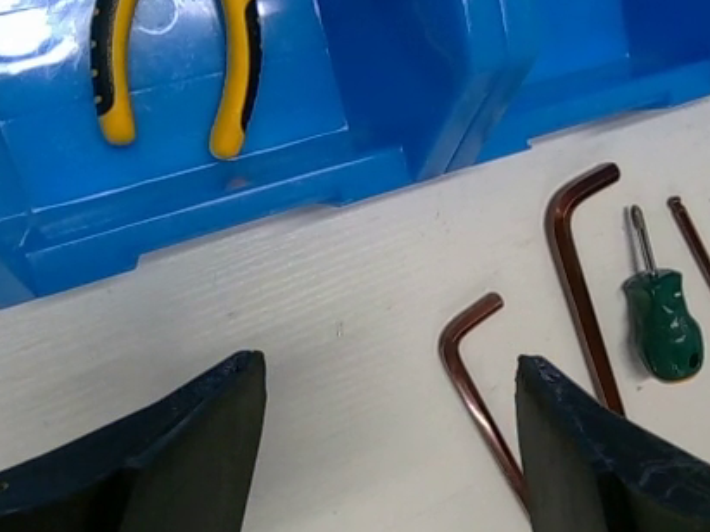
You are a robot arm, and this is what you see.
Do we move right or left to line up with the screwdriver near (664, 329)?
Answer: That's right.
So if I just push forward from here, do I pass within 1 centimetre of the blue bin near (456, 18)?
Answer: no
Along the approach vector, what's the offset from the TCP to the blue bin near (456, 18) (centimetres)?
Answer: 9.1 centimetres along the approach axis.
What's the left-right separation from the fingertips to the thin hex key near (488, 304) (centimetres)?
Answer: My estimate is 4.1 centimetres right.
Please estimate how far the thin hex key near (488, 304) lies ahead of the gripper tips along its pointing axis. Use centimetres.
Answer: Roughly 12.3 centimetres.
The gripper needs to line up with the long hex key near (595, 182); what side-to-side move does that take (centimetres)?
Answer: It comes to 9.5 centimetres right.
